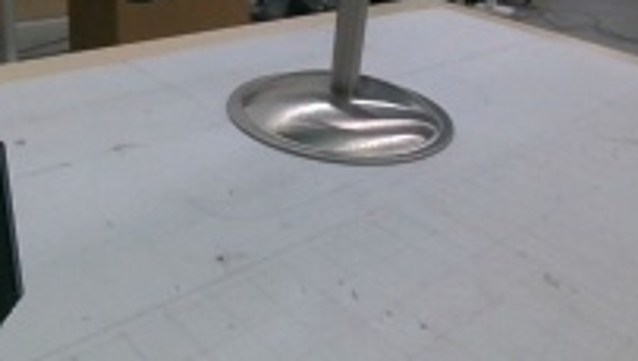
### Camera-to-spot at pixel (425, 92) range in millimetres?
about 535 mm

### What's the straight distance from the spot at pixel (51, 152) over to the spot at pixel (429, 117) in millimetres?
about 245 mm

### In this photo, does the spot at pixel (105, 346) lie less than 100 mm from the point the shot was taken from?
no

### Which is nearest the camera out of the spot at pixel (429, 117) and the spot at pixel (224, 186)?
the spot at pixel (224, 186)

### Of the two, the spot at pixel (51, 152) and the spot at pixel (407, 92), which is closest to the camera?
the spot at pixel (51, 152)

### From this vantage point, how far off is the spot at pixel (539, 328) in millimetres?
about 292 mm

